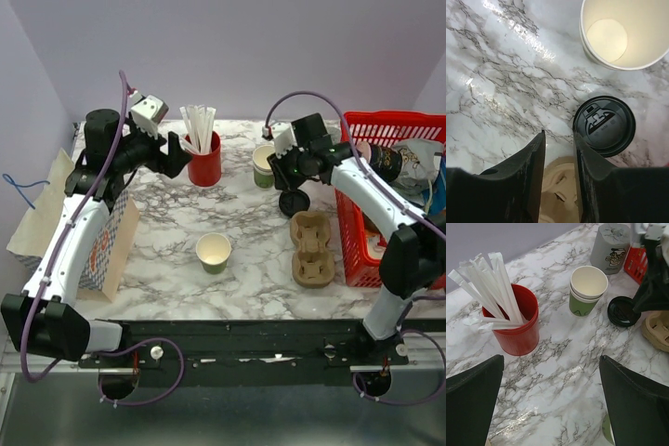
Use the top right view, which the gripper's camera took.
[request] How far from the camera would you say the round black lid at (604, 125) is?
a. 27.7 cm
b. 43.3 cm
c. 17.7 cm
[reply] a. 27.7 cm
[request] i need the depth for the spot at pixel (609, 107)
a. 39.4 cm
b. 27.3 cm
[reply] b. 27.3 cm
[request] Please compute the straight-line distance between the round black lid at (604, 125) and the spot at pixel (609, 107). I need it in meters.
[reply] 0.029 m
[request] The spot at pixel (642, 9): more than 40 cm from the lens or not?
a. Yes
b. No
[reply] b. No
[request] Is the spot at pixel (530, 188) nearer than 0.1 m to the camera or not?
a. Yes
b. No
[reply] a. Yes
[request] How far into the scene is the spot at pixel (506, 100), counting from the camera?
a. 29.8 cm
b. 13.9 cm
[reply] a. 29.8 cm
